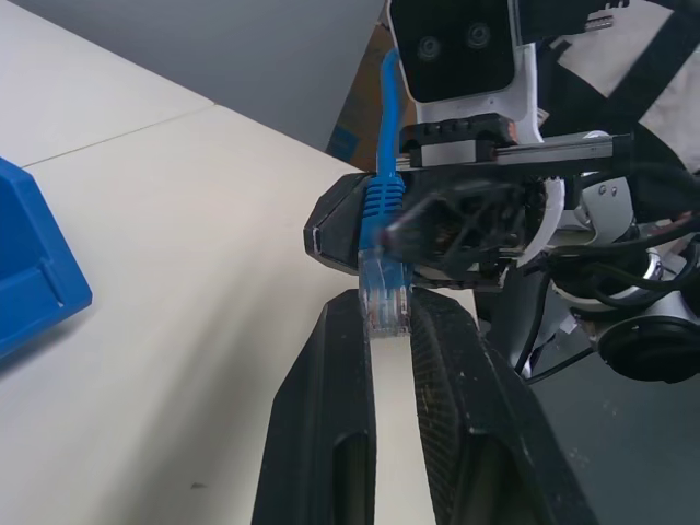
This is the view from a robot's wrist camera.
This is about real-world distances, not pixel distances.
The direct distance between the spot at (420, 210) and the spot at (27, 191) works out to 17.7 cm.
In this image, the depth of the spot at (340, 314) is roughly 8.2 cm.
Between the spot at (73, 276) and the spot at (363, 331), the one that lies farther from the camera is the spot at (73, 276).
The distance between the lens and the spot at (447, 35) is 13.4 cm.
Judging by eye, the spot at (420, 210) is 10.7 cm from the camera.
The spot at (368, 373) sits 6.8 cm from the camera.
